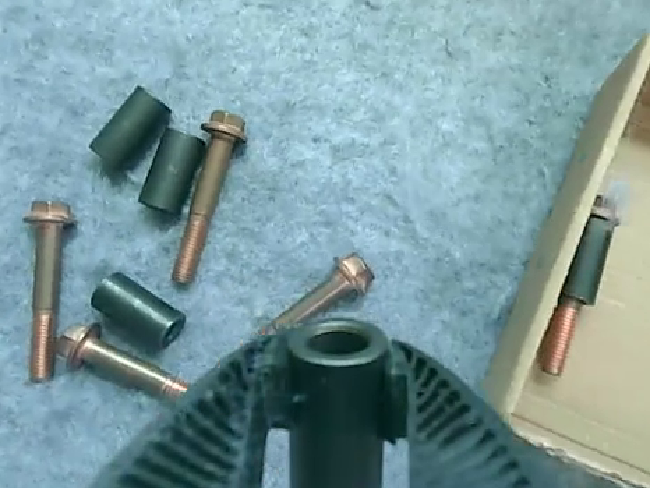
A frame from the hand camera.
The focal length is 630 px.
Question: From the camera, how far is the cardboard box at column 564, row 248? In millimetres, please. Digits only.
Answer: 212

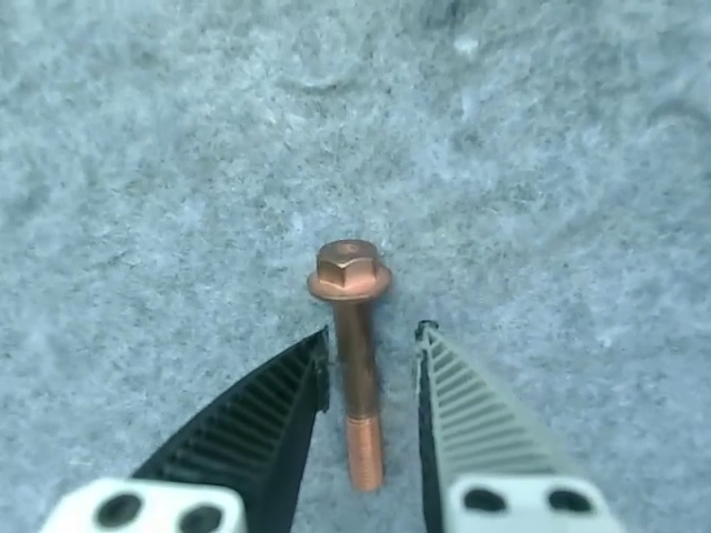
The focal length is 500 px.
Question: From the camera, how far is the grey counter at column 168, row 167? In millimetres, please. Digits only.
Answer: 124

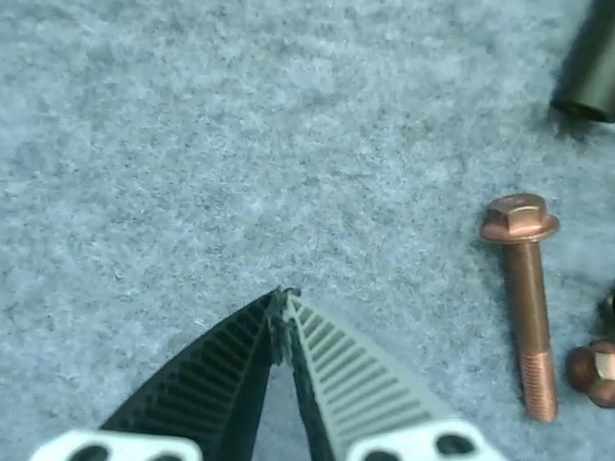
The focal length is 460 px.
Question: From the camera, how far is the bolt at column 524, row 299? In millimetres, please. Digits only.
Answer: 139

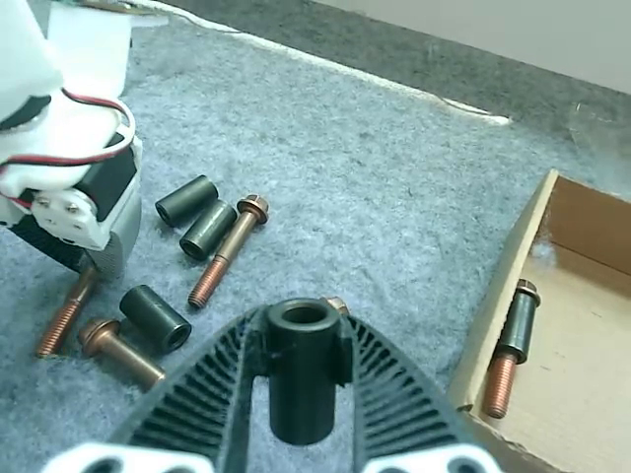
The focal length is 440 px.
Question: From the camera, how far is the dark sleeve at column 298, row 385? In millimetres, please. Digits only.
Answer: 108

